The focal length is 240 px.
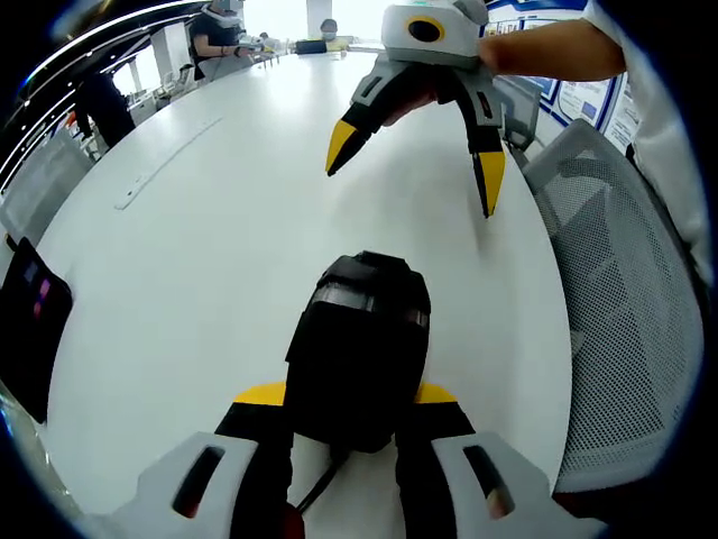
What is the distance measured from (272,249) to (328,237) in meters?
0.049

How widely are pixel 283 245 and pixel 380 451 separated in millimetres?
171

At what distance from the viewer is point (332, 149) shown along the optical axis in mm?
182

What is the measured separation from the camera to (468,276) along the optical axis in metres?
0.181

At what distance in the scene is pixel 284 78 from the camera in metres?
0.572

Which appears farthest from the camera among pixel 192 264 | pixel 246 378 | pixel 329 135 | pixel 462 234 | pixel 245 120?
pixel 245 120

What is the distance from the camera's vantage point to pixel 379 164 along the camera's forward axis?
260 mm

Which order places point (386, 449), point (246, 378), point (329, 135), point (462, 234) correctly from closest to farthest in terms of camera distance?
point (386, 449)
point (246, 378)
point (462, 234)
point (329, 135)

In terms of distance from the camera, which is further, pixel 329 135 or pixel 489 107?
pixel 329 135

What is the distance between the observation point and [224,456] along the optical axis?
4.6 cm

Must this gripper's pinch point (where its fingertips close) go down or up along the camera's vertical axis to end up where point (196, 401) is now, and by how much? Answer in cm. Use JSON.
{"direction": "down", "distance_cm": 3.1}

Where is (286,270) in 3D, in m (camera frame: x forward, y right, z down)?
(0.181, -0.052, -0.003)

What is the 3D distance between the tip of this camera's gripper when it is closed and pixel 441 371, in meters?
0.062

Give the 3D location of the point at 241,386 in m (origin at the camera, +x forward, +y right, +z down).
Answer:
(0.131, -0.073, 0.075)

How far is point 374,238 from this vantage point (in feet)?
0.649

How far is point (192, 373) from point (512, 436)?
238 mm

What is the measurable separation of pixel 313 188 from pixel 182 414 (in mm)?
238

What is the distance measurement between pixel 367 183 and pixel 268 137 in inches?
7.51

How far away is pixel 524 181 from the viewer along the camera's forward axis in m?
0.270

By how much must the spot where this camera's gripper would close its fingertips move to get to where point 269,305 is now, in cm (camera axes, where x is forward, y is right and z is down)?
(5.0, -6.4, -3.5)

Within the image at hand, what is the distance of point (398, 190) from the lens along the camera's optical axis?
0.770 feet

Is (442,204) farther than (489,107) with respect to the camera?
Yes

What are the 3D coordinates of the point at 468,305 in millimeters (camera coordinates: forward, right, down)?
(167, 90, 25)

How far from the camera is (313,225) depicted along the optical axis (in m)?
0.205

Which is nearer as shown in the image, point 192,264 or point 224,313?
point 224,313

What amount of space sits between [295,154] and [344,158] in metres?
0.120

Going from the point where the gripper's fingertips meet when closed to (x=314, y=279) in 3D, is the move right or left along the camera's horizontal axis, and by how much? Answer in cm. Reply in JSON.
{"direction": "left", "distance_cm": 3.2}
